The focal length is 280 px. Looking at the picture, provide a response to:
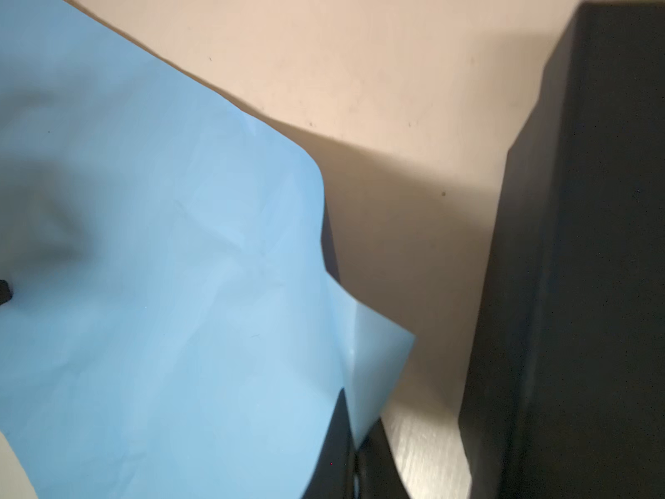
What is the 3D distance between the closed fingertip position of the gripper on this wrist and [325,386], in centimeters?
5.6

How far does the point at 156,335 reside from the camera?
0.182 m

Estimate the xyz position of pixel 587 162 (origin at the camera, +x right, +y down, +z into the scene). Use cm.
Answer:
(6.1, -2.0, 6.1)

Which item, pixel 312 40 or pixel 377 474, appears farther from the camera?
pixel 312 40

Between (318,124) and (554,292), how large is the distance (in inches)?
5.84

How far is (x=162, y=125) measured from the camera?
0.685 ft

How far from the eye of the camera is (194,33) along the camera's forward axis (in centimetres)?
21.4

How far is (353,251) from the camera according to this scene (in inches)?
6.01

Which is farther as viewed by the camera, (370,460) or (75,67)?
(75,67)

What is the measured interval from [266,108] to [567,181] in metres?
0.172

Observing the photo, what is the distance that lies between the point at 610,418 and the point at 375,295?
0.326 feet

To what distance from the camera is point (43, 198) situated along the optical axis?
23.9 centimetres

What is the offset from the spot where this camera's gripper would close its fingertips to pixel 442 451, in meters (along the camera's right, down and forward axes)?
(0.045, 0.041, 0.033)

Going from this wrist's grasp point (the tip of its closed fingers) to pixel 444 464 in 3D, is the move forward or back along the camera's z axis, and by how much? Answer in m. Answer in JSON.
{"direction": "forward", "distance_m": 0.032}

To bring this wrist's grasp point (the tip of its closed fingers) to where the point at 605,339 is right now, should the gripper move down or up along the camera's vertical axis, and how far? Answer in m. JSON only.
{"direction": "up", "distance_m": 0.030}

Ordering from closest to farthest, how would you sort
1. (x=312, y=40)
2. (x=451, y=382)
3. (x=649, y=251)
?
(x=649, y=251), (x=451, y=382), (x=312, y=40)

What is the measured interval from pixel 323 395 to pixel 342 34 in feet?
0.660

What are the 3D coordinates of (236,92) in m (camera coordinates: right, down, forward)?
(-0.064, -0.100, 0.193)

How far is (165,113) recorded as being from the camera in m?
0.210

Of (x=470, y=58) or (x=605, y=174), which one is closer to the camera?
(x=605, y=174)

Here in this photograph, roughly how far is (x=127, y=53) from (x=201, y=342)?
0.733 feet

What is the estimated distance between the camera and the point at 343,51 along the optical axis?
172mm

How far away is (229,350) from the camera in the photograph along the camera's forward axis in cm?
16.5

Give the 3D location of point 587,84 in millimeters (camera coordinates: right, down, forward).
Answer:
(64, -38, 63)

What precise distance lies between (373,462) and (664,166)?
91mm

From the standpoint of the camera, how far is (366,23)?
0.557 feet

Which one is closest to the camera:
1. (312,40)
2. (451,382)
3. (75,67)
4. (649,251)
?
(649,251)
